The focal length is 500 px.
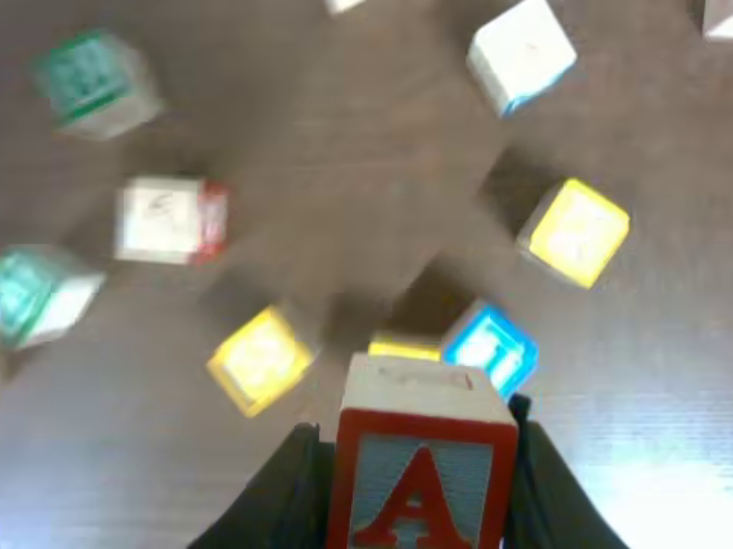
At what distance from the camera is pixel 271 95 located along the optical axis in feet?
0.78

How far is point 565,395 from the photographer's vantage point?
0.764 ft

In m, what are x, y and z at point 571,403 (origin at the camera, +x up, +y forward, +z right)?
(-0.062, 0.233, 0.099)

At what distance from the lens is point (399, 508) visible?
75 millimetres

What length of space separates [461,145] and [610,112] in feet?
0.23

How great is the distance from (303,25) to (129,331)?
0.562 ft

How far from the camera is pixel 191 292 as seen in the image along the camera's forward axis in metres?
0.25

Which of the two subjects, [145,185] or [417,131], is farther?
[417,131]

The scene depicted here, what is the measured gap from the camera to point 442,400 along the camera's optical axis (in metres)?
0.08

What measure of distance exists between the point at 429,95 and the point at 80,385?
8.80 inches

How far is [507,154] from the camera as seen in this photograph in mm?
229

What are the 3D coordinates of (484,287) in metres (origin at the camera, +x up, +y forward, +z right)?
(-0.006, 0.233, 0.056)

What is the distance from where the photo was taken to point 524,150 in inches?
9.00

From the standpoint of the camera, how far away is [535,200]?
0.23 meters

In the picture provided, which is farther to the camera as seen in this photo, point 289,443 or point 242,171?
point 242,171

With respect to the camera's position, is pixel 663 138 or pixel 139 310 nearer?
pixel 663 138

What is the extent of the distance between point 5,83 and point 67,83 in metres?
0.07

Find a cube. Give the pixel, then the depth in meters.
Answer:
(416, 504), 0.075 meters
